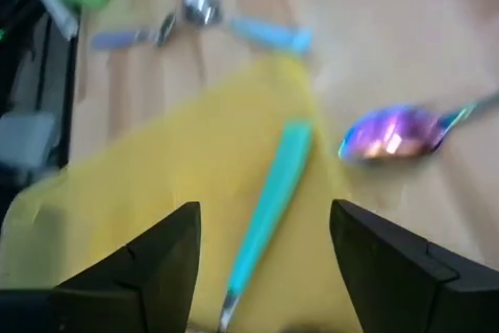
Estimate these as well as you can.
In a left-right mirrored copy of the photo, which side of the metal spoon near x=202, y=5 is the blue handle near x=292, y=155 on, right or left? left
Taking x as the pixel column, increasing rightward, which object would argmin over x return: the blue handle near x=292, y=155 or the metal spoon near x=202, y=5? the metal spoon
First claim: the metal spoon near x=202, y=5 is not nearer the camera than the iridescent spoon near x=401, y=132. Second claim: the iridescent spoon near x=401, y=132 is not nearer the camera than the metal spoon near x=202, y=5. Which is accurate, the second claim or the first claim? the first claim
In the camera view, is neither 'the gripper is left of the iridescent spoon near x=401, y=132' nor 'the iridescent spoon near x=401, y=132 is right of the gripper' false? yes
